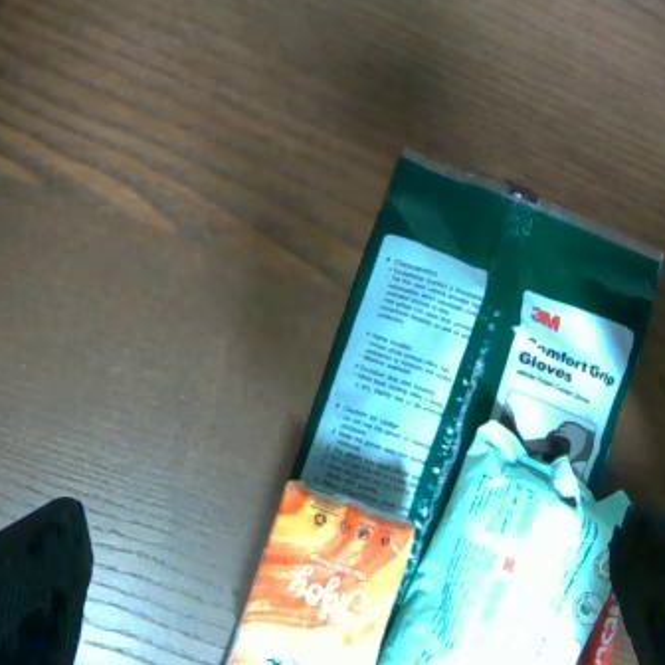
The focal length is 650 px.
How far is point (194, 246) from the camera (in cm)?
27.9
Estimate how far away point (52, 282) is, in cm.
26.7
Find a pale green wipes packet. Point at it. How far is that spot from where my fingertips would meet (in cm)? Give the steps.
Where the fingertips would meet: at (340, 537), depth ≈ 9.5 cm
Pale green wipes packet: at (511, 582), depth ≈ 24.5 cm
Forward = object depth - fingertip depth = 24.5 - 9.5 = 15.0 cm
Right of the fingertips ≈ 6.4 cm
Down from the fingertips ≈ 7.1 cm
Straight-line distance = √(forward² + right² + down²) = √(15.0² + 6.4² + 7.1²) = 17.8 cm
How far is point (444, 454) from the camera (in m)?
0.27
